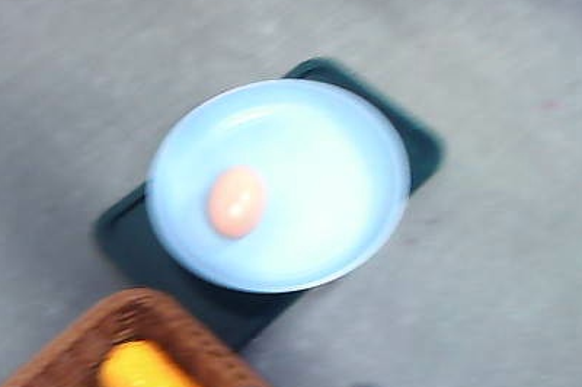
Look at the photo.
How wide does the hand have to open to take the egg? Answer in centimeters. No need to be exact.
5 centimeters
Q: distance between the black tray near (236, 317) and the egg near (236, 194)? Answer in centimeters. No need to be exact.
10 centimeters
